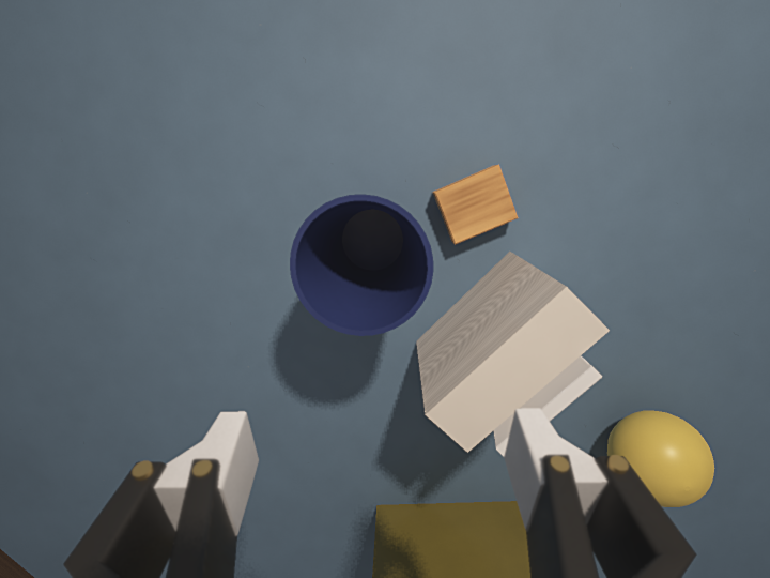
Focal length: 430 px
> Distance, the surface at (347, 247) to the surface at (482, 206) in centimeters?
10.1 cm
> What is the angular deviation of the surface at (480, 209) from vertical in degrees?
90°
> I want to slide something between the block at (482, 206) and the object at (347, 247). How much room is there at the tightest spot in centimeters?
2.6 cm
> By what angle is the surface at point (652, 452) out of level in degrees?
51°
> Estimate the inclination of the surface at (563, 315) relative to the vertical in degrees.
90°
